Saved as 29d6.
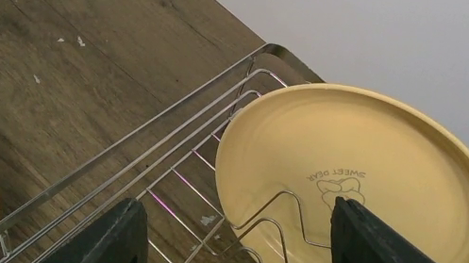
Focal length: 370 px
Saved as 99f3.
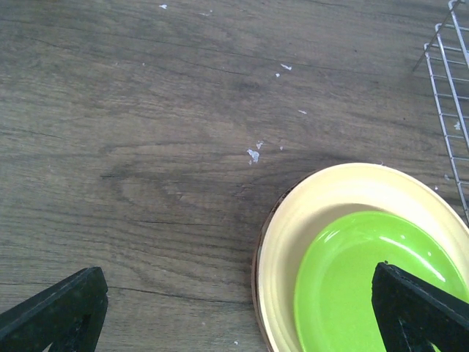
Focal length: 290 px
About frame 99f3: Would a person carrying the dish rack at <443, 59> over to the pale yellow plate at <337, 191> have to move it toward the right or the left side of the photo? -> left
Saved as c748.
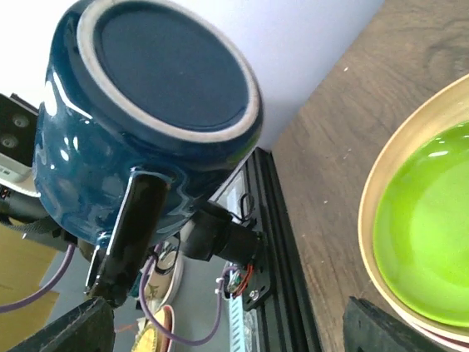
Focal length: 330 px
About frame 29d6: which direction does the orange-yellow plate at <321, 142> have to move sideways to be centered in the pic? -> left
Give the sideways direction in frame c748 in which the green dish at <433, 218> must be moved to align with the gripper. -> left
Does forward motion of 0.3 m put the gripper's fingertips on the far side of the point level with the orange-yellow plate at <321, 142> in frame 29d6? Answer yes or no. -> yes
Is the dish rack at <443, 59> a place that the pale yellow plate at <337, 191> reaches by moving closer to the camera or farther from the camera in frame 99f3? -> farther
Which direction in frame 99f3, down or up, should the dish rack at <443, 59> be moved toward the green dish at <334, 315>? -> down
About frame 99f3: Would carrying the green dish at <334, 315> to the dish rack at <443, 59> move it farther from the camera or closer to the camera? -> farther
